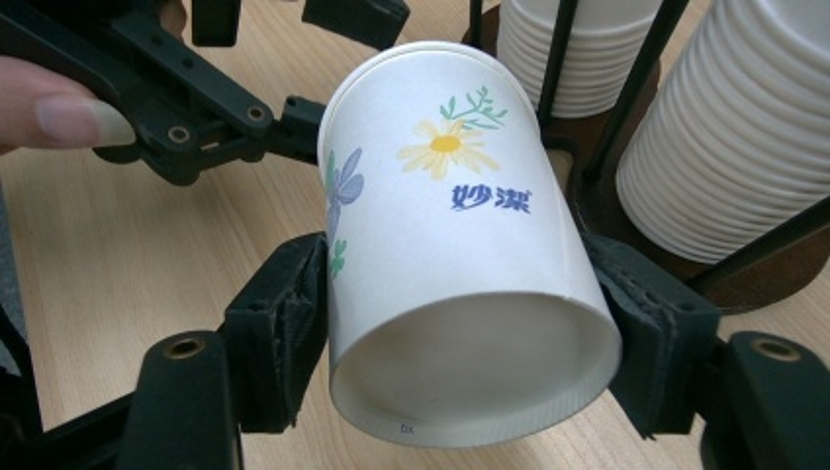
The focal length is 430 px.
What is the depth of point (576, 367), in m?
0.080
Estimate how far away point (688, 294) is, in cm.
7.0
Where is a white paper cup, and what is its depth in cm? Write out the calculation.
Position in the image: (474, 337)
Edges: (332, 249), (578, 237)
Size in pixels = √((578 − 332)² + (249 − 237)²) = 246 px
Physical size ≈ 4.7 cm
Distance = focal length × physical size ÷ size in pixels = 430 × 4.7 ÷ 246 = 8.2 cm
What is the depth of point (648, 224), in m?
0.176
